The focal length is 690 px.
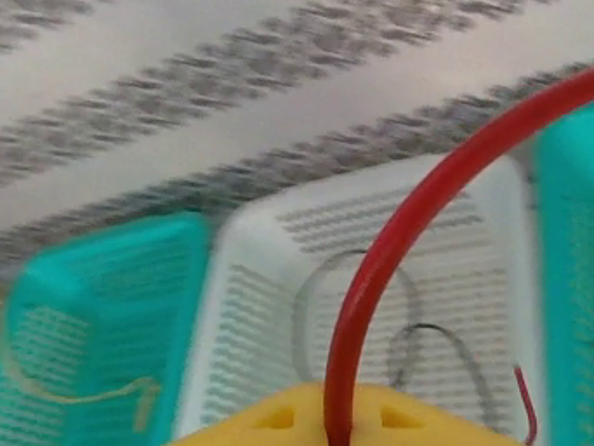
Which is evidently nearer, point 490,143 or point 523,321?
point 490,143

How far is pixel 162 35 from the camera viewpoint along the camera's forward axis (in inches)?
19.94

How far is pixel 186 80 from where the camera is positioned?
0.547 meters

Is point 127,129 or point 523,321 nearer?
point 523,321

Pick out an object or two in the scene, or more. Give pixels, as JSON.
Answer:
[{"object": "red cable", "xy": [346, 347]}]

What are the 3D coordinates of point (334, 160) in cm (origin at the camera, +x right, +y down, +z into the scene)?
(3.4, -5.7, 61.8)

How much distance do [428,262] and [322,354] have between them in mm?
122

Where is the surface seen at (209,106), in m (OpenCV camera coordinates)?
(-0.073, -0.098, 0.572)

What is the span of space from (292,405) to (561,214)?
389mm

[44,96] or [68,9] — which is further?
[44,96]

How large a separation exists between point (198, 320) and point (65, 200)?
264 millimetres

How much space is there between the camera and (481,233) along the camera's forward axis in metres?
0.538

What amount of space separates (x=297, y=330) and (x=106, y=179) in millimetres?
251

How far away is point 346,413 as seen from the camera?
3.12 inches

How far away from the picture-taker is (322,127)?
0.580 meters

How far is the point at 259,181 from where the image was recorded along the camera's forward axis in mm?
662

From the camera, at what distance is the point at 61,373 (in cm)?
74.5

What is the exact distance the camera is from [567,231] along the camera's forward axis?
1.404ft
